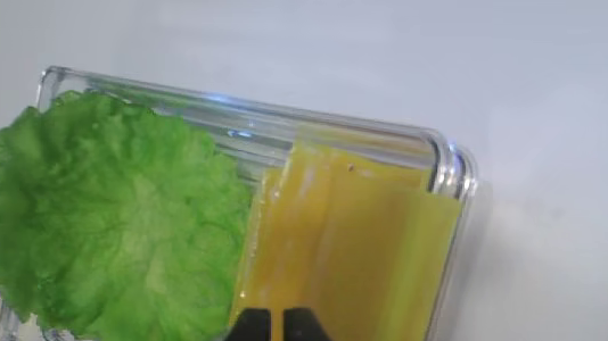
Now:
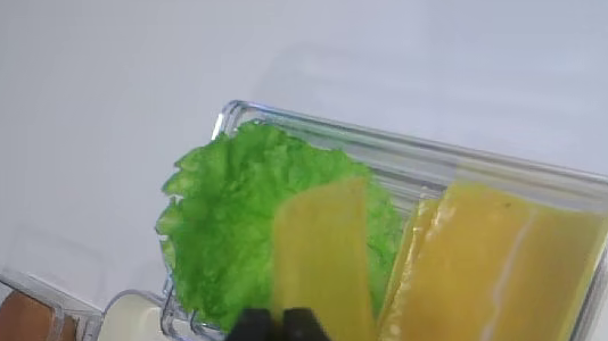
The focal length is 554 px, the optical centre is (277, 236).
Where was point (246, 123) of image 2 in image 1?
[66, 93]
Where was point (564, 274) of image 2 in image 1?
[388, 256]
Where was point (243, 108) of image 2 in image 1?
[60, 75]
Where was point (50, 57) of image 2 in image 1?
out of view
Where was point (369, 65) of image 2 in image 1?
[224, 8]
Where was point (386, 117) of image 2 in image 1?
[245, 70]
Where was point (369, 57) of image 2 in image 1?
out of view
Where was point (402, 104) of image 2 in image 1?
[260, 52]
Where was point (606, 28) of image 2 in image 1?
out of view
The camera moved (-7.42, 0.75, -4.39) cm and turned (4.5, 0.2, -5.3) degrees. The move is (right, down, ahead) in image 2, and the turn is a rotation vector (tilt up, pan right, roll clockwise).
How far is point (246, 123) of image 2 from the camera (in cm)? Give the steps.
Match in image 1: (66, 93)
Lens distortion: small
Without the rotation = (66, 93) rotated by (-4.5, -0.2, 5.3) degrees = (80, 120)
Shift in x = 80 - 246 = -166 px
Pixels from centre = 80 - 277 = -197 px
Depth = (focal length * move right - pixels from centre * move ahead) / shift = (554 * (-7.42) - (-197) * (-4.39)) / (-166) = (-4110.68 - 864.83) / (-166) = -4975.51 / (-166) = 30.0 cm
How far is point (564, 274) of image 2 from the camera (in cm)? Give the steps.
Match in image 1: (388, 256)
Lens distortion: small
Without the rotation = (388, 256) rotated by (-4.5, -0.2, 5.3) degrees = (382, 310)
Shift in x = 382 - 564 = -182 px
Pixels from centre = 382 - 277 = 105 px
Depth = (focal length * move right - pixels from centre * move ahead) / shift = (554 * (-7.42) - 105 * (-4.39)) / (-182) = (-4110.68 - (-460.95)) / (-182) = -3649.73 / (-182) = 20.1 cm
